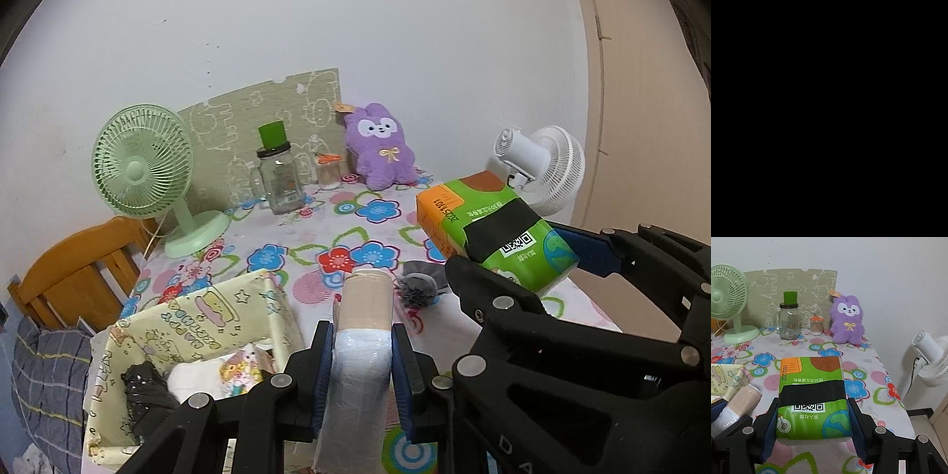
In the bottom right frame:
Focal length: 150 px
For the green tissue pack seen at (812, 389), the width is 0.048m.
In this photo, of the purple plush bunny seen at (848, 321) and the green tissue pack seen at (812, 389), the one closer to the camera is the green tissue pack.
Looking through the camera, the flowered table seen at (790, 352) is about 0.498m away.
